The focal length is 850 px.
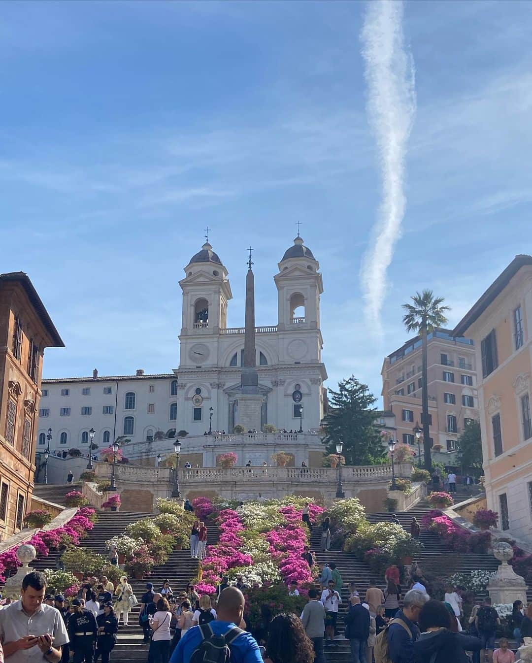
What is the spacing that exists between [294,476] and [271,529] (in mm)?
13947

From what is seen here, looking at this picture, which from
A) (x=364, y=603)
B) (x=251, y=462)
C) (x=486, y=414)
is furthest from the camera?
(x=251, y=462)

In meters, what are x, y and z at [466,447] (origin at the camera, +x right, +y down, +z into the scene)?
(15.62, 9.05, 65.94)

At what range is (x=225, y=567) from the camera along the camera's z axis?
27922 millimetres

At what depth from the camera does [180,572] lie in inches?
1154

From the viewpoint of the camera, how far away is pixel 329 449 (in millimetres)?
66562

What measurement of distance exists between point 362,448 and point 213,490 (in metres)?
21.2

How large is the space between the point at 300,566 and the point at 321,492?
68.9 ft

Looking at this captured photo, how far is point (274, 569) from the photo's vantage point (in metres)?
26.5

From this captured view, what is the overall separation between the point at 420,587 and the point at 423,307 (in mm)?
54495

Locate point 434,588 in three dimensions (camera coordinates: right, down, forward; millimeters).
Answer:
(5020, 7666, 25219)

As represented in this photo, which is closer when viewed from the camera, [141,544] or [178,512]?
[141,544]

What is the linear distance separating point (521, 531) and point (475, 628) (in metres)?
14.2

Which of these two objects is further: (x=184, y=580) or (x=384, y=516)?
(x=384, y=516)

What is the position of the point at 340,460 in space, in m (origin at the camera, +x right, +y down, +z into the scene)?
(4.12, 7.14, 46.66)

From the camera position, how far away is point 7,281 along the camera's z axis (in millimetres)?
34500

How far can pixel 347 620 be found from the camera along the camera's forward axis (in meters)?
16.7

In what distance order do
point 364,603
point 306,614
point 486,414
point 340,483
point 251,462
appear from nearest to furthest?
point 306,614 < point 364,603 < point 486,414 < point 340,483 < point 251,462

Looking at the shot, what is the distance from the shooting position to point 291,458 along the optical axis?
65.0 metres

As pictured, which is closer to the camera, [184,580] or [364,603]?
[364,603]

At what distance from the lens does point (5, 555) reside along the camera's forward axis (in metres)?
29.5

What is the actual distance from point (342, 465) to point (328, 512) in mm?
14656

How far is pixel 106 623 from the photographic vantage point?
656 inches
